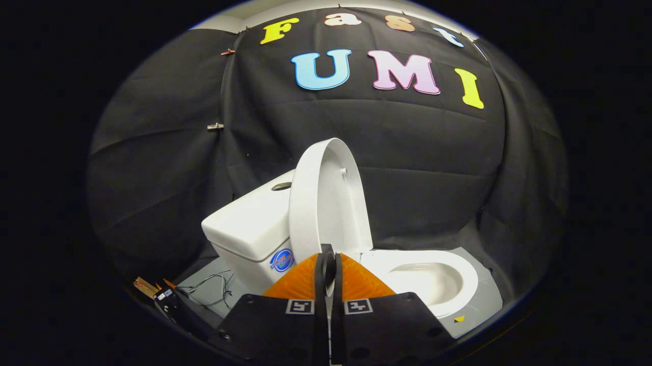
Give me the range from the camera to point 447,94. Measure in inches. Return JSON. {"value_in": 22.3}
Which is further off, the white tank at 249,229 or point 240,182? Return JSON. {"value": "point 240,182"}
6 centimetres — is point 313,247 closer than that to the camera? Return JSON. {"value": false}
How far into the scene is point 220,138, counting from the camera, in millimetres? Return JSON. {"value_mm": 767}
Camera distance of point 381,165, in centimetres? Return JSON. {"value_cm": 77.0}
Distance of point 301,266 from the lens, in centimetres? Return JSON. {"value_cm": 11.6}
